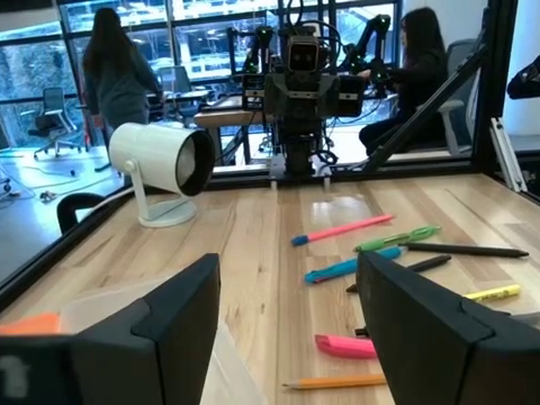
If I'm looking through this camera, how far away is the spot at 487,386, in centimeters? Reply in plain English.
The depth of the spot at 487,386 is 5.6 centimeters.

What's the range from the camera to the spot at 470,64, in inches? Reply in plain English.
Relative to the camera, the spot at 470,64 sits at a depth of 26.2 inches.

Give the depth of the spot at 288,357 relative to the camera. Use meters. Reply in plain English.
The spot at 288,357 sits 0.321 meters from the camera.

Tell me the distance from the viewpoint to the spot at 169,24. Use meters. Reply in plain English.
From where the picture was taken, the spot at 169,24 is about 3.953 meters away.

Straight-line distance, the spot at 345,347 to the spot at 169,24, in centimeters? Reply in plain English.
distance from the spot at 345,347 to the spot at 169,24 is roughly 434.8 centimeters

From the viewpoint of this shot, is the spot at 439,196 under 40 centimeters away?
no

